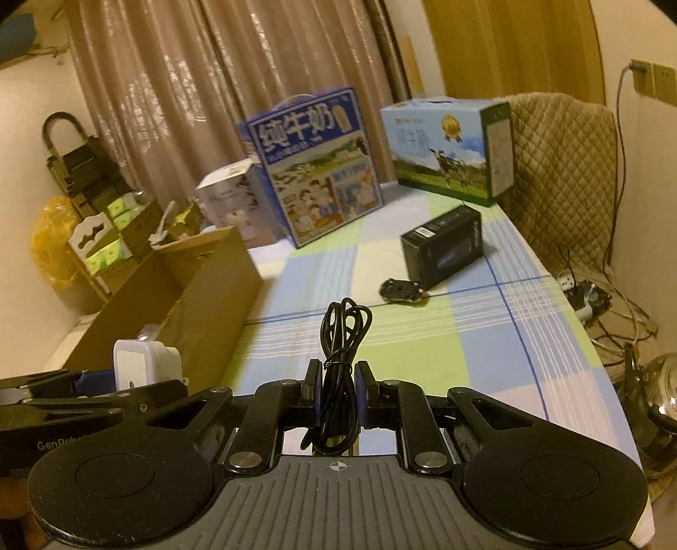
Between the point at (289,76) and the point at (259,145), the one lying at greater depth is the point at (289,76).
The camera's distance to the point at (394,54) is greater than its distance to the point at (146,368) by 0.98 meters.
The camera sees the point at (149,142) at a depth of 1.54 meters.
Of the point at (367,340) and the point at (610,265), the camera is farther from the point at (610,265).
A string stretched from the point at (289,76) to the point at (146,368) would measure 1.61 meters.
